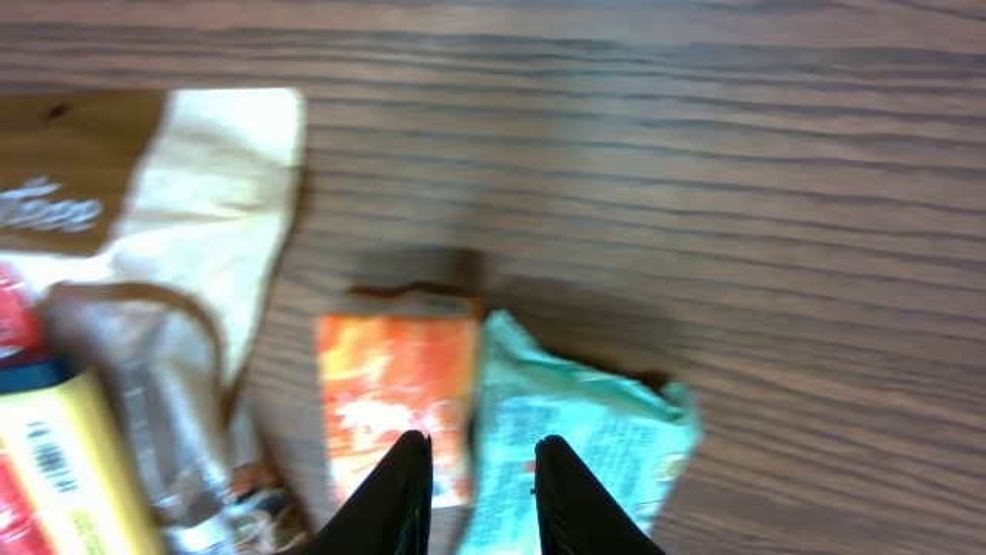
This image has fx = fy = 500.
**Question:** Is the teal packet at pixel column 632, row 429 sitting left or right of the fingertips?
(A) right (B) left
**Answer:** (A) right

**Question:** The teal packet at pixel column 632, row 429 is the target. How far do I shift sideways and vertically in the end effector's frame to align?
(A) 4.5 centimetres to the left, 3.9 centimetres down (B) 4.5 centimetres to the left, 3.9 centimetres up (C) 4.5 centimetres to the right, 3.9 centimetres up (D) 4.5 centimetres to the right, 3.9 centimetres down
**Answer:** (D) 4.5 centimetres to the right, 3.9 centimetres down

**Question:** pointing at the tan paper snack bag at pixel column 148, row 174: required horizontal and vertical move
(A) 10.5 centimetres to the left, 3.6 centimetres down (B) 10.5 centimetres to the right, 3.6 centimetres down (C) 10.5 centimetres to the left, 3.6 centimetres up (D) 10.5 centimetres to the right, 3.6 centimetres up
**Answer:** (C) 10.5 centimetres to the left, 3.6 centimetres up

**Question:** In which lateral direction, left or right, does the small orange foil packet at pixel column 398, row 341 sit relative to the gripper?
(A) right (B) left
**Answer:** (B) left

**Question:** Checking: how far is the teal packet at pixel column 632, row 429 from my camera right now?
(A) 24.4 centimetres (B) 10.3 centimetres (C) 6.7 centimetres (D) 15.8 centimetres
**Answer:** (D) 15.8 centimetres

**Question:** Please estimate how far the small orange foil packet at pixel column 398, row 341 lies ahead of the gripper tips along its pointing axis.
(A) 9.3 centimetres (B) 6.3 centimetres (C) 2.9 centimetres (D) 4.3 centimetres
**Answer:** (B) 6.3 centimetres

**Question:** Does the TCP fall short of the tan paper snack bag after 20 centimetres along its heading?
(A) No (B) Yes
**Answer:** (A) No

